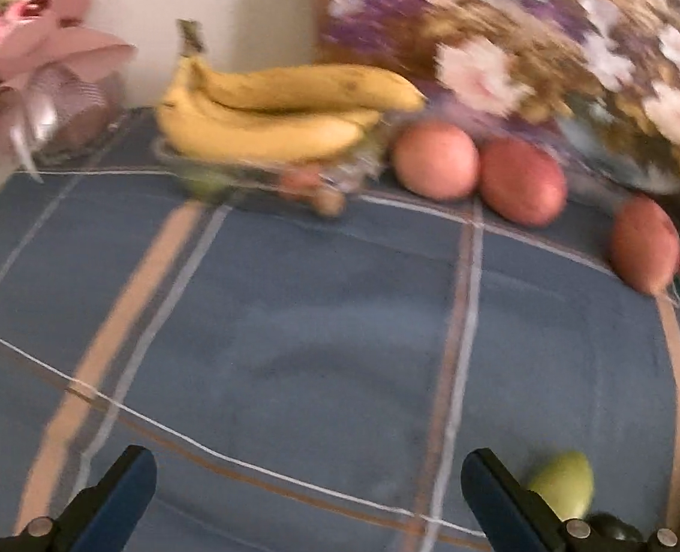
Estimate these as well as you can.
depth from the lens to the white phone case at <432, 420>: no white phone case in view
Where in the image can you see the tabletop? <300, 338>
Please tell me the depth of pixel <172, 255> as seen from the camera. 0.265 metres
